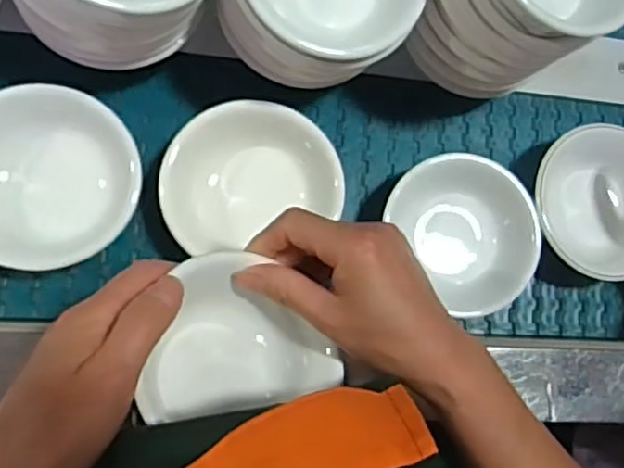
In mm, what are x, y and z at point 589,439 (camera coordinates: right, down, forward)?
(303, 223, 698)

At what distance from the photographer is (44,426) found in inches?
11.15

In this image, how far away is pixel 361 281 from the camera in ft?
1.093

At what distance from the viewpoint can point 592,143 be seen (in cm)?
48.2

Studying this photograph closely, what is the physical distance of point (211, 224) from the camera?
0.455 meters

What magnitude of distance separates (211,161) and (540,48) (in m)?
0.221

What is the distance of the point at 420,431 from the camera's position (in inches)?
10.26

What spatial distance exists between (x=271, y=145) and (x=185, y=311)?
135 mm

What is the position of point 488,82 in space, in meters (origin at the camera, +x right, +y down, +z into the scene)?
(0.118, -0.100, 0.429)

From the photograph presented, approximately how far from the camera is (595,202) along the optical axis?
0.500 metres

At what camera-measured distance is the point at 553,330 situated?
1.643ft

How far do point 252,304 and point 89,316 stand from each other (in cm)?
9.5

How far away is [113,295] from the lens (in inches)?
12.81

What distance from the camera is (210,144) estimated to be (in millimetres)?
446

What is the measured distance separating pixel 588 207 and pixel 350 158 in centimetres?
18.9

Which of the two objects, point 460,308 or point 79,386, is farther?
point 460,308

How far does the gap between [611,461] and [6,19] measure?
2.151ft

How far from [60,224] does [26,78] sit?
0.353 feet

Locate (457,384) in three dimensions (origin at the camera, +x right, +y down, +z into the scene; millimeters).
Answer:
(77, 77, 338)
